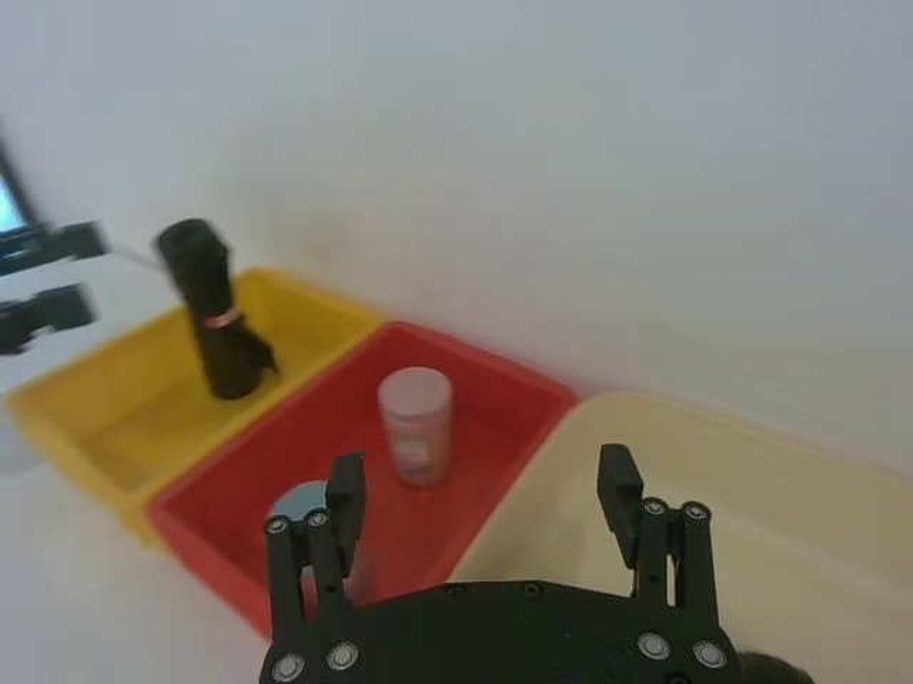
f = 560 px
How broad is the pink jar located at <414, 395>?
Approximately 4.5 centimetres.

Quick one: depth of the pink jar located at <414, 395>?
Estimated at 38.8 centimetres.

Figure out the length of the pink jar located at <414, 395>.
Maybe 8.9 centimetres.

